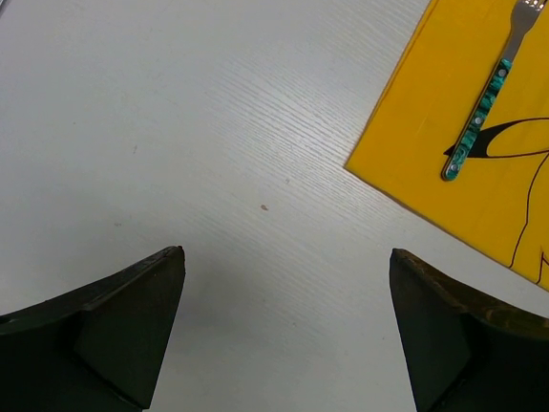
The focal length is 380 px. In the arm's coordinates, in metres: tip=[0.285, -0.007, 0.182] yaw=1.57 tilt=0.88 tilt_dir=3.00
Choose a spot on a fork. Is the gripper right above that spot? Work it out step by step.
Fork: pixel (531, 1)
Spot straight below the gripper: (260, 231)
Offset right in the picture: about 0.238 m
Offset up in the picture: about 0.204 m
Picture right, in the arm's axes = (cos(yaw), sin(yaw)) = (cos(1.57), sin(1.57)) = (0.001, 1.000)
Picture up, in the arm's axes = (-sin(yaw), cos(yaw)) = (-1.000, 0.001)
Move = offset right * picture right + offset up * picture up = 0.238 * (0.001, 1.000) + 0.204 * (-1.000, 0.001) = (-0.204, 0.238) m
Target = tip + move = (0.285, -0.007) + (-0.204, 0.238) = (0.081, 0.231) m
Distance to move = sqrt((-0.204)^2 + 0.238^2) = 0.313 m
Lined up (within 0.02 m)? 0.313 >= 0.02, so no
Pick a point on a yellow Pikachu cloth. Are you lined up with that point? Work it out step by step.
Yellow Pikachu cloth: pixel (527, 201)
Spot straight below the gripper: (260, 231)
Offset right in the picture: about 0.244 m
Offset up in the picture: about 0.027 m
Picture right, in the arm's axes = (cos(yaw), sin(yaw)) = (cos(1.57), sin(1.57)) = (0.001, 1.000)
Picture up, in the arm's axes = (-sin(yaw), cos(yaw)) = (-1.000, 0.001)
Move = offset right * picture right + offset up * picture up = 0.244 * (0.001, 1.000) + 0.027 * (-1.000, 0.001) = (-0.027, 0.244) m
Target = tip + move = (0.285, -0.007) + (-0.027, 0.244) = (0.258, 0.237) m
Distance to move = sqrt((-0.027)^2 + 0.244^2) = 0.245 m
Lined up (within 0.02 m)? 0.245 >= 0.02, so no
